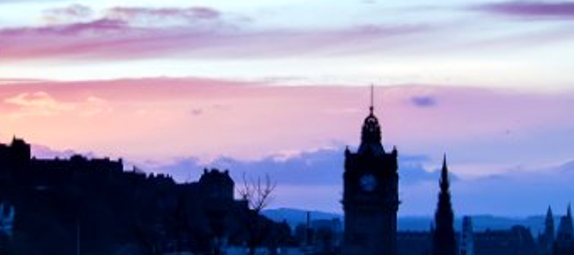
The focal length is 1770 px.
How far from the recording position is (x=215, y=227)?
3417cm

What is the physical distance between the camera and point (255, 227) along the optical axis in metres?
37.1

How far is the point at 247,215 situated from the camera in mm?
36779

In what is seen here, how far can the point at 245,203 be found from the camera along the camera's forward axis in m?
37.4
